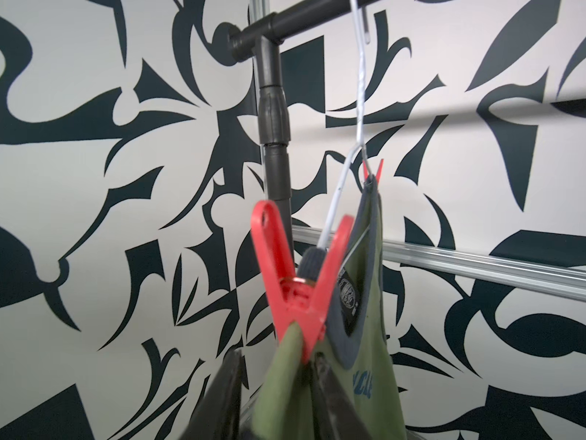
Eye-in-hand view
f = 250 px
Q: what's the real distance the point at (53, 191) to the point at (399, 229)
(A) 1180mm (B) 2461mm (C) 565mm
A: (C) 565mm
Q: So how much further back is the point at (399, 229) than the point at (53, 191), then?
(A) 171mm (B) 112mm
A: (A) 171mm
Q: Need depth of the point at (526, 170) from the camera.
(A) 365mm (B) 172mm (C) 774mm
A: (A) 365mm
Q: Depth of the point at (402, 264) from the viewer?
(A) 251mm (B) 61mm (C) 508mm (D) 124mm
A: (C) 508mm
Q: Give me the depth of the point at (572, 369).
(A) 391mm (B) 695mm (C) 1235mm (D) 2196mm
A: (A) 391mm
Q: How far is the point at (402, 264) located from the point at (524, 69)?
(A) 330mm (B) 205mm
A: (A) 330mm
